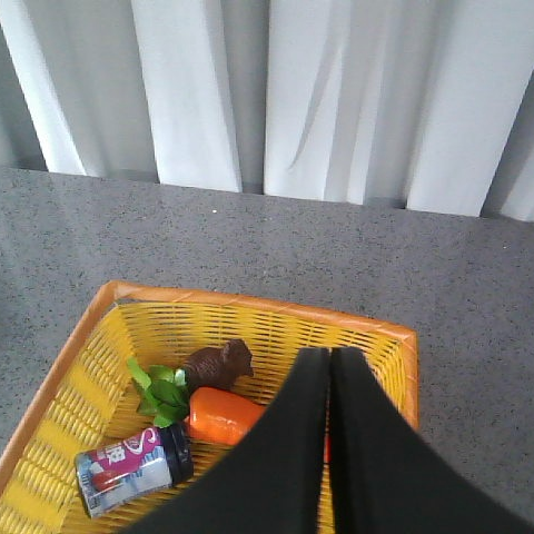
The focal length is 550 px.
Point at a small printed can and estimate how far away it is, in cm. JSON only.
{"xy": [148, 462], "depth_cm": 41.1}
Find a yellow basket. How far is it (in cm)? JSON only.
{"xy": [83, 405], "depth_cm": 44.5}
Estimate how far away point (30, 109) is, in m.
0.616
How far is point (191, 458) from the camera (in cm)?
42.5
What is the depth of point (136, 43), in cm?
59.3
